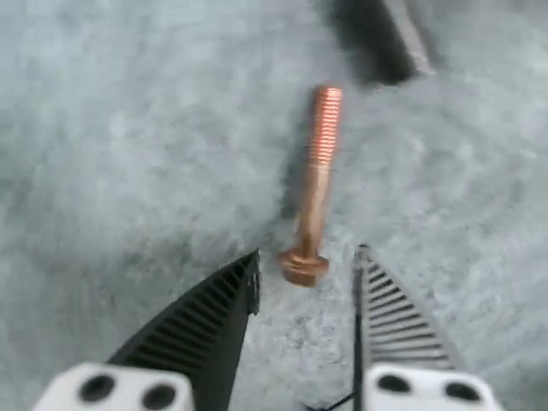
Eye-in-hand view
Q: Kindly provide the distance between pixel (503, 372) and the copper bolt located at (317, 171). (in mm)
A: 148 mm
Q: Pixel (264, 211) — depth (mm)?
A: 166 mm
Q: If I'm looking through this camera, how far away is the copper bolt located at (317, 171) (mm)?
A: 149 mm
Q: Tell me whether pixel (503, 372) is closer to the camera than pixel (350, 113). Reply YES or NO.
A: NO
